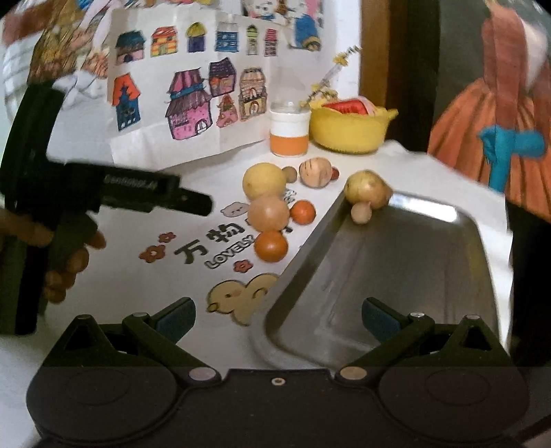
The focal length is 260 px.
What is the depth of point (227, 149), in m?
0.437
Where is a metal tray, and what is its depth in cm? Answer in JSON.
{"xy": [417, 257], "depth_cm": 25.8}
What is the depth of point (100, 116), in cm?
25.8
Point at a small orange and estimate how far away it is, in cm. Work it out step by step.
Location: (303, 212)
Opposite edges: (303, 200), (303, 224)
Span in the image = 224 − 200 = 24 px
True span ≈ 2.9 cm
Depth = focal length × true span ÷ span in the image = 260 × 2.9 ÷ 24 = 31.4 cm
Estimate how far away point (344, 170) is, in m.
0.457
